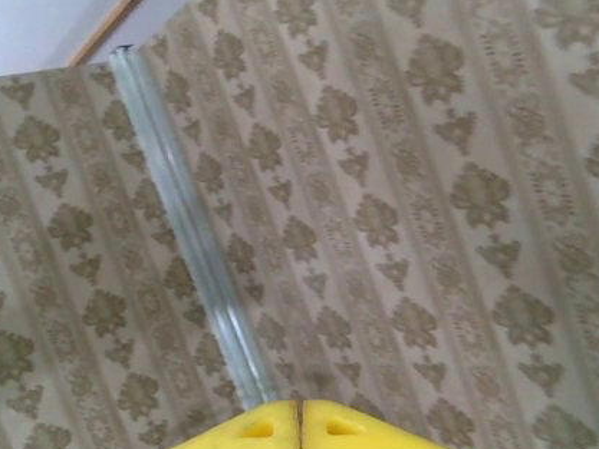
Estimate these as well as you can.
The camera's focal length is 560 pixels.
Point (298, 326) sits 84.4 cm from the camera.
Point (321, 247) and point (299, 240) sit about 4.0 cm from each other.
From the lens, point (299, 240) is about 78.2 cm away.
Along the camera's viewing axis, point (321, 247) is 75.6 cm out.
